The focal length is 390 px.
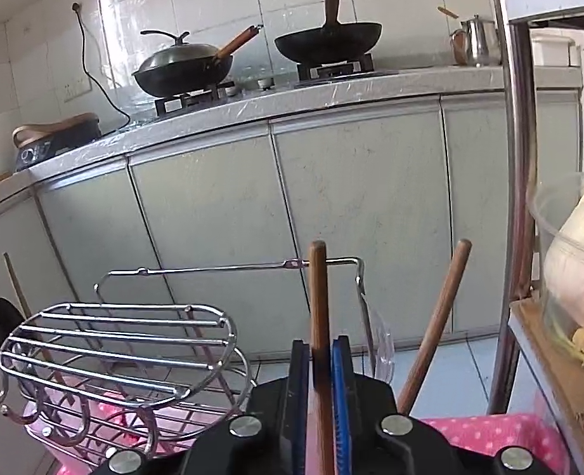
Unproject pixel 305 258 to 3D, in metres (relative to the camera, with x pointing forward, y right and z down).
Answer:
(1.007, 0.036, 0.054)

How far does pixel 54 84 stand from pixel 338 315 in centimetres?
157.4

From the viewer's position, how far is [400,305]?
3.401 feet

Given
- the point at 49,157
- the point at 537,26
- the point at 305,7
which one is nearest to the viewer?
the point at 537,26

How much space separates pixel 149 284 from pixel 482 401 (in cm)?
99.3

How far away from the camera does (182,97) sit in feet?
3.810

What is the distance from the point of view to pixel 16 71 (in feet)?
4.732

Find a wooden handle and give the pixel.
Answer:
[318,314]

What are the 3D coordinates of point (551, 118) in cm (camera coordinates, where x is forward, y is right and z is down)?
(76.8, 62.4, -29.7)

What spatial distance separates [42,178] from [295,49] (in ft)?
2.727

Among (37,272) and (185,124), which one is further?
(37,272)

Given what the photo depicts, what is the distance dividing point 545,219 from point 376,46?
1.121 metres

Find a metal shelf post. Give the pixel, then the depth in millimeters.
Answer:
[520,148], 385 millimeters

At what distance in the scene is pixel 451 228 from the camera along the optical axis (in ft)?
3.026

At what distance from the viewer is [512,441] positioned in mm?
278

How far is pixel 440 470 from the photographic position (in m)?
0.062

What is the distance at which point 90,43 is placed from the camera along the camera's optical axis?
1.365 m

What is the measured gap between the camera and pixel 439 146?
33.24 inches

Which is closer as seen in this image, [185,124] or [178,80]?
[185,124]
